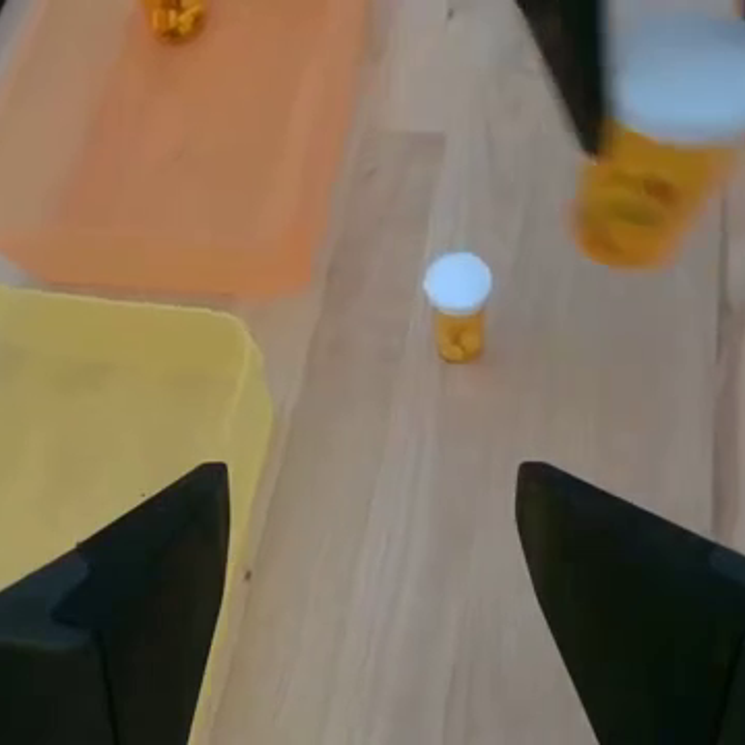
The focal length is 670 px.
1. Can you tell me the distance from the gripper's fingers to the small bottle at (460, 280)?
17.8 cm
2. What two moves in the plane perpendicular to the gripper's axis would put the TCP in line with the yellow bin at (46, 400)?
15.5 cm left, 7.7 cm down
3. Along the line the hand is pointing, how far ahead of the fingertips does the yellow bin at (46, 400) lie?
23.4 cm
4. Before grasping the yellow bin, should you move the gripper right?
nope
